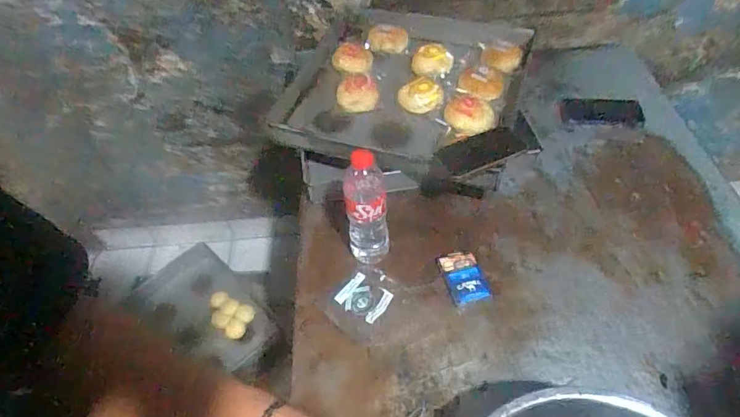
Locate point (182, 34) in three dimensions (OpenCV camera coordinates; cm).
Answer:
(-49.0, -45.5, 126.1)

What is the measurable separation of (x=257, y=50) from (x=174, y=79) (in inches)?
10.14

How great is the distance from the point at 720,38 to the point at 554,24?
508 mm

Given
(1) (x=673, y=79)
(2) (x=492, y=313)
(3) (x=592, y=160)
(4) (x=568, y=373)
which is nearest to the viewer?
(4) (x=568, y=373)

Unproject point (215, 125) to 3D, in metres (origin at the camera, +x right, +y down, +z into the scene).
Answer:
(-0.473, -0.254, 1.480)

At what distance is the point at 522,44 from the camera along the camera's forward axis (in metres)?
1.084

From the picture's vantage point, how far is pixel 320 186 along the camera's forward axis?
3.120ft

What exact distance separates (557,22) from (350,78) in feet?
2.050

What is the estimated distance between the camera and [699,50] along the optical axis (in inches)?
55.74

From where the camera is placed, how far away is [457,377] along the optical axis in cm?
70.9

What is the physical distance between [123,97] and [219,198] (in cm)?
46.9

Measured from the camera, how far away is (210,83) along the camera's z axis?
4.547ft

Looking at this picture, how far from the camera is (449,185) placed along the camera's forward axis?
35.03 inches

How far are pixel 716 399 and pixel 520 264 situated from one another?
1.068 feet

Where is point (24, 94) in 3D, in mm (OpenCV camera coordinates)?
(-1018, -335, 1423)

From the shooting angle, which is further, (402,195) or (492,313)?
(402,195)

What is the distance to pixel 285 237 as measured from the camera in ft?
6.034

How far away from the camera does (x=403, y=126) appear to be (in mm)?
987

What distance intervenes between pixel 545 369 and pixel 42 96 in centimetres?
152.8

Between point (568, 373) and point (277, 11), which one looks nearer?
point (568, 373)

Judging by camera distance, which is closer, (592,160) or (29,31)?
(592,160)

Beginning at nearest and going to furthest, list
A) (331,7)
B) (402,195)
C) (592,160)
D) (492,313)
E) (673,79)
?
(492,313), (402,195), (592,160), (331,7), (673,79)

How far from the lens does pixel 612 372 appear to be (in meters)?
0.703
